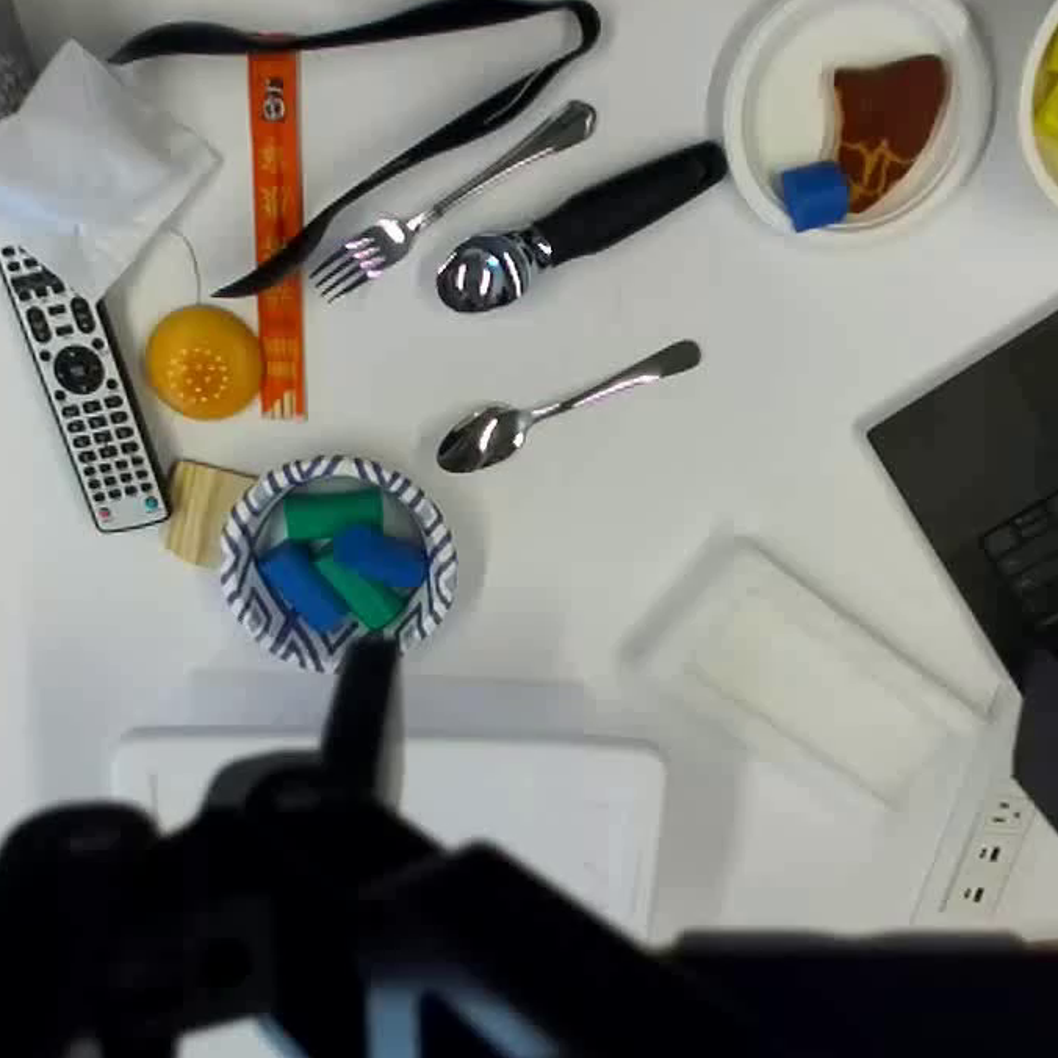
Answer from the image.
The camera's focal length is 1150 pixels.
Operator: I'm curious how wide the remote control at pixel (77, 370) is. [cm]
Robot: Maybe 4.8 centimeters.
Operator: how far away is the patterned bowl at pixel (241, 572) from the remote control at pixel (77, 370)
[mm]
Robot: About 162 millimeters apart.
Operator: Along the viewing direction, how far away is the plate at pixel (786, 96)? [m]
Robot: Its depth is about 0.659 meters.
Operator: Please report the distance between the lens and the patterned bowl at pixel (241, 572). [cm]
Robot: Around 75.6 centimeters.
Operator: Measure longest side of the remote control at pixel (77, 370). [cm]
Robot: I'd guess 16.9 centimeters.
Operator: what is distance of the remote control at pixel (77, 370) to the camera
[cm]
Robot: 69.3 centimeters or so.
